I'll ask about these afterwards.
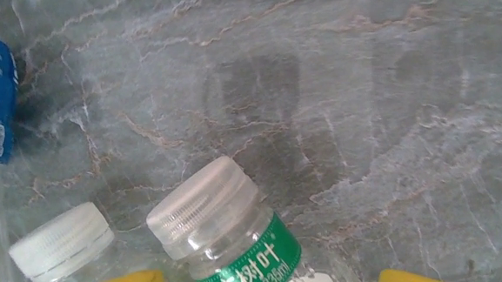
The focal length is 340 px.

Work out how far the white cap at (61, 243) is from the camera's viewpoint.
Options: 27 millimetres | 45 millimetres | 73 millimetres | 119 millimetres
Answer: 119 millimetres
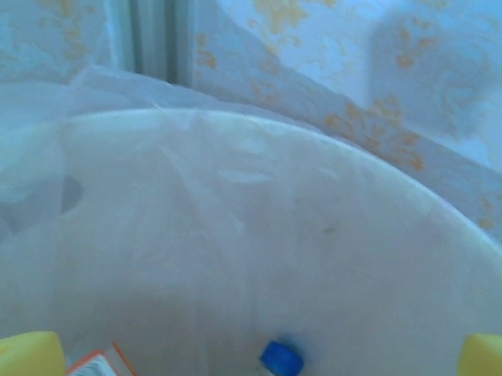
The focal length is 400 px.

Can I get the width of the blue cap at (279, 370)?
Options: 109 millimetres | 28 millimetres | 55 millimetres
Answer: 28 millimetres
